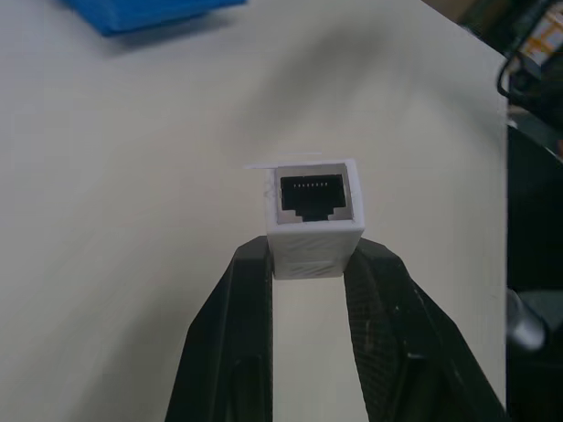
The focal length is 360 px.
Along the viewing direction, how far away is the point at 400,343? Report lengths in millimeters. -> ~60 millimeters.
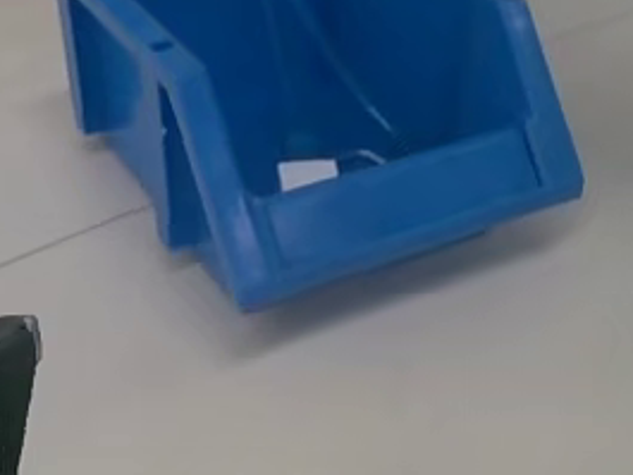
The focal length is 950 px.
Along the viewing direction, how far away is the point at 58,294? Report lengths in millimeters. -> ~303 millimeters.
